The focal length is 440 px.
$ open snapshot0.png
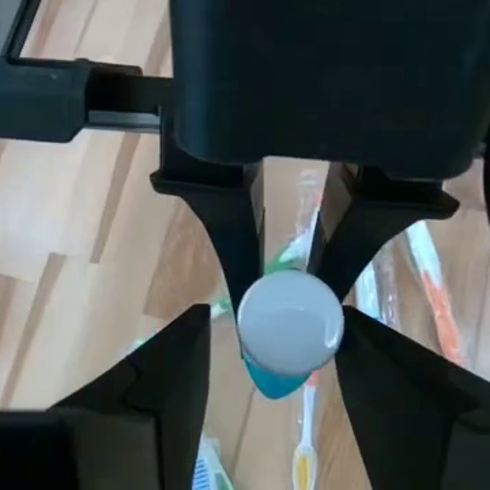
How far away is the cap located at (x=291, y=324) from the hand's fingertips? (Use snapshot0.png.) 0.018 metres.
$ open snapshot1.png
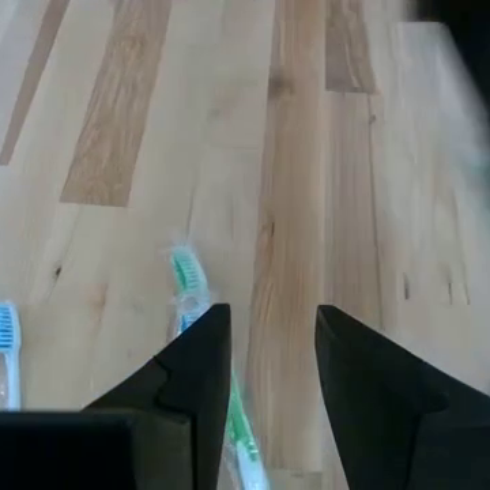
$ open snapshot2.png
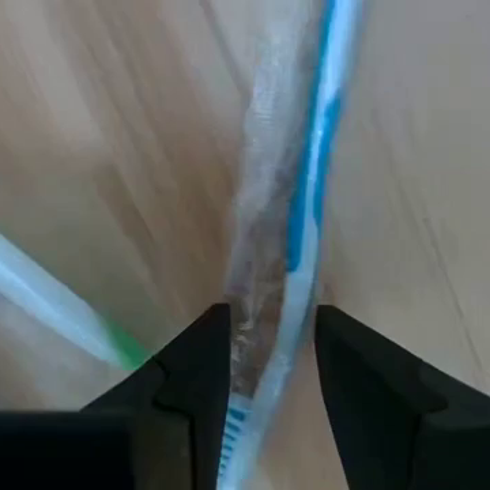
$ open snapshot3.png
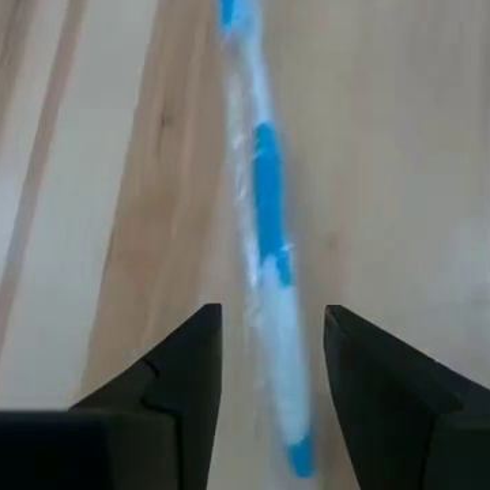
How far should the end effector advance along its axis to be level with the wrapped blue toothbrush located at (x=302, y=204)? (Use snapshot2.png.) 0.012 metres.
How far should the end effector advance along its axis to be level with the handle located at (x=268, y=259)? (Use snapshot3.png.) 0.043 metres.
